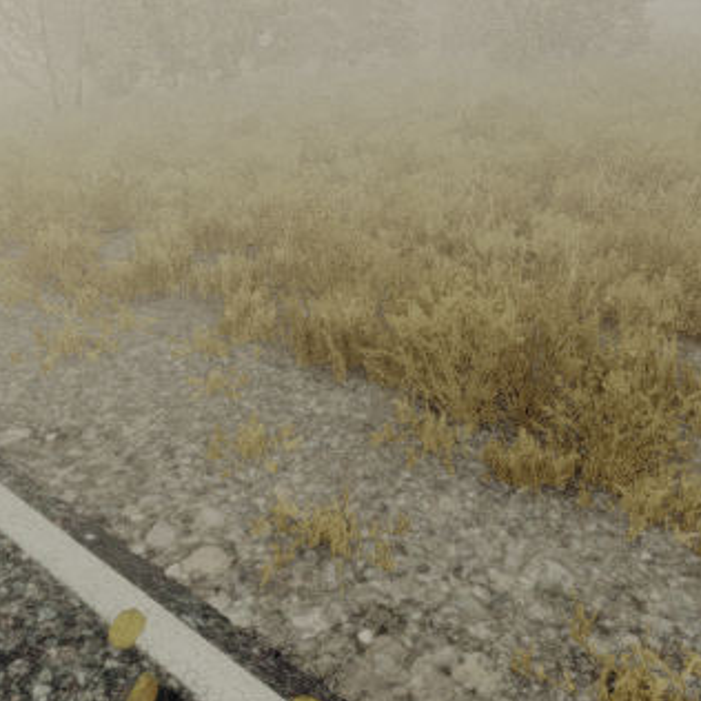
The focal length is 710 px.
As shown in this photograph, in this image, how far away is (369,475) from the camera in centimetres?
349

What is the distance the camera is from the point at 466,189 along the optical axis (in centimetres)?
783

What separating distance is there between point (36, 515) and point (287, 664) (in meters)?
1.23

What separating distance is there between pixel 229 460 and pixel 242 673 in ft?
4.36

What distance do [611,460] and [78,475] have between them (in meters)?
2.41

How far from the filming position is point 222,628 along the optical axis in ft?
8.51

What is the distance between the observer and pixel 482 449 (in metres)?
3.68

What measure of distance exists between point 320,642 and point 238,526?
693mm

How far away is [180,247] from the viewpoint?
554 cm

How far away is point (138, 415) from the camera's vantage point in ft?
12.9

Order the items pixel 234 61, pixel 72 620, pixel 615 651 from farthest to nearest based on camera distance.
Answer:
pixel 234 61 > pixel 615 651 > pixel 72 620

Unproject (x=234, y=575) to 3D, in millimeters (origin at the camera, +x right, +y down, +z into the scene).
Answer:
(-462, 831, 2869)

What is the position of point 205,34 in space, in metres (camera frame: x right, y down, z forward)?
(-3.42, -7.45, 15.46)

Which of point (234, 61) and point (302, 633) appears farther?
point (234, 61)

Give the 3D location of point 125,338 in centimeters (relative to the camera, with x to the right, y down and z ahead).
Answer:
(-157, -10, 482)

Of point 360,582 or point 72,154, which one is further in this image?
point 72,154

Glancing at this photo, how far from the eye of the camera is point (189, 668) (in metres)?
2.37

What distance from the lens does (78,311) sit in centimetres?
522

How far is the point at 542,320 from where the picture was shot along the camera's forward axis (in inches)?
142

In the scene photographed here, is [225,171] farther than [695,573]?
Yes

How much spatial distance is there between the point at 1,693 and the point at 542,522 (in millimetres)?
2108

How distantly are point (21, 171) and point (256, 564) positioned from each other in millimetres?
6069

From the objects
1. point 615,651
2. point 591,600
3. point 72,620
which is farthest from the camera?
point 591,600
